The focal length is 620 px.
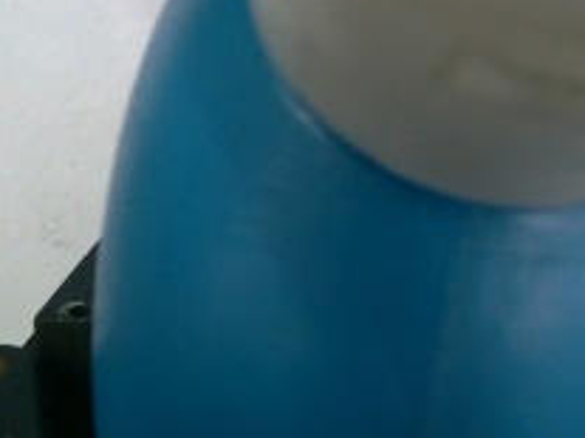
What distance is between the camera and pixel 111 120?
232 millimetres

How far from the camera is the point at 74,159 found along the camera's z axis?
0.738 feet

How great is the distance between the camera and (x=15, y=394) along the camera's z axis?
67 mm

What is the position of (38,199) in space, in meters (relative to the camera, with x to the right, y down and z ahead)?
(-0.090, -0.007, 0.218)

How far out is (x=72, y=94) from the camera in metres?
0.235

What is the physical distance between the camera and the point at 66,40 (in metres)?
0.244

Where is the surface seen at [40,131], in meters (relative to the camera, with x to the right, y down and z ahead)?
(-0.093, -0.033, 0.228)

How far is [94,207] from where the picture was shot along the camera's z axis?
218 mm

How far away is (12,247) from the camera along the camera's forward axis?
0.211 meters

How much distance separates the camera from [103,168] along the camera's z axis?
224mm

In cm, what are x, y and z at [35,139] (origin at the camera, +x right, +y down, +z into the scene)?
(-9.5, -2.9, 22.7)

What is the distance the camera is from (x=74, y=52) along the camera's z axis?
243 millimetres
